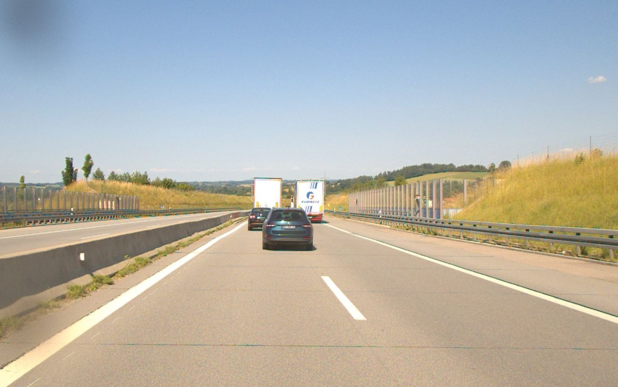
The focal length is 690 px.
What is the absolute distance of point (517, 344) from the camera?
7.91 meters

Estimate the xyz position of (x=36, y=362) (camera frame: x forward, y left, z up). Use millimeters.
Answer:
(6585, 2656, -1563)

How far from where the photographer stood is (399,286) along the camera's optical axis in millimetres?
13391

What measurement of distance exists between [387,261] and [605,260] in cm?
655

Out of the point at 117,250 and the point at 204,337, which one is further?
the point at 117,250

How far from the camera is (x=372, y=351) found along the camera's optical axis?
732cm

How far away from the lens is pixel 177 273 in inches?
600

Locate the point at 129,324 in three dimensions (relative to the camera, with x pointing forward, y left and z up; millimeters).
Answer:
(8727, 2298, -1599)

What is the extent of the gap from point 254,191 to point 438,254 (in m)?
41.6

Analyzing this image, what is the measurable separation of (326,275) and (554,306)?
5.48 metres

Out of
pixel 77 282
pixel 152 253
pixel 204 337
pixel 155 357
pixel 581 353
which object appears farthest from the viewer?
pixel 152 253

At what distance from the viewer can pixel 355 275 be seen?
1545 cm

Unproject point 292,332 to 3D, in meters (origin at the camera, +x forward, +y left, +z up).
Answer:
(8.35, 0.20, -1.61)

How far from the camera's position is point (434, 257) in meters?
21.5

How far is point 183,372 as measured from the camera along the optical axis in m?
6.24

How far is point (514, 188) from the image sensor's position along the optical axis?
40.4 m

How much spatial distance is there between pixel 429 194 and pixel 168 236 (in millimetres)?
27691

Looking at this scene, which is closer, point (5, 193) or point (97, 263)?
point (97, 263)

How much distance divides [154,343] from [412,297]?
217 inches

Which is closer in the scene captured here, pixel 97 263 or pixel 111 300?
pixel 111 300

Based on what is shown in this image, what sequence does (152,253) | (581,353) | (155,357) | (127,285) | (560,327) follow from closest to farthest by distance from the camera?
(155,357) < (581,353) < (560,327) < (127,285) < (152,253)

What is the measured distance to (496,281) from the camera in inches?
580

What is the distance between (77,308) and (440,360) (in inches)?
223
